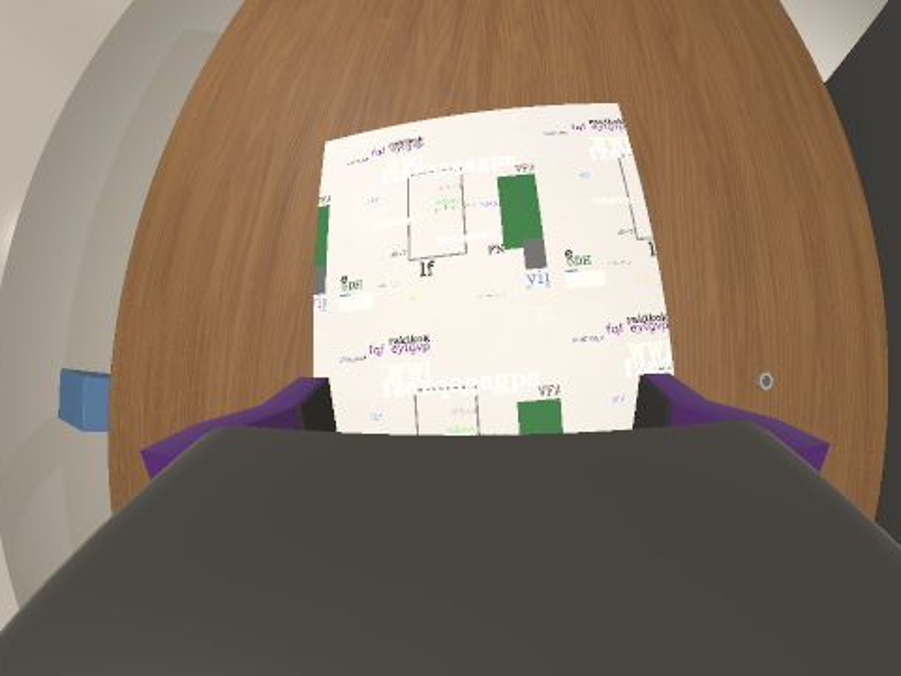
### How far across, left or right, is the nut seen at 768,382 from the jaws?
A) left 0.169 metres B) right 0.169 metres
B

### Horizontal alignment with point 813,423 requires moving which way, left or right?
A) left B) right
B

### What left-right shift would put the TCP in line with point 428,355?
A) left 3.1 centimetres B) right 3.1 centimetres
A

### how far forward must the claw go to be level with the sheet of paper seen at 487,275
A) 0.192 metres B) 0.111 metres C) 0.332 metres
B

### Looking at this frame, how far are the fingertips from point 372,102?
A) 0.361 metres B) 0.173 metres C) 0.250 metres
C

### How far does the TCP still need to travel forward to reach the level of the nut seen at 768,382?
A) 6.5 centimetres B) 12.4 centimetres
A

